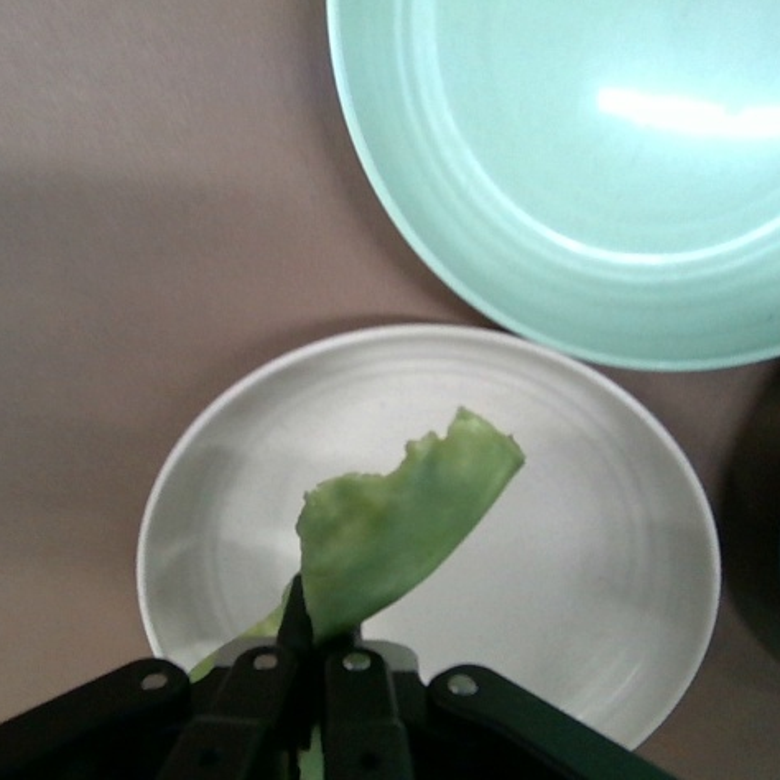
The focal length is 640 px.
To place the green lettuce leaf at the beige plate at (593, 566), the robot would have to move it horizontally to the right in the image.
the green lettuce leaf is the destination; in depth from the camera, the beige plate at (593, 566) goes closer
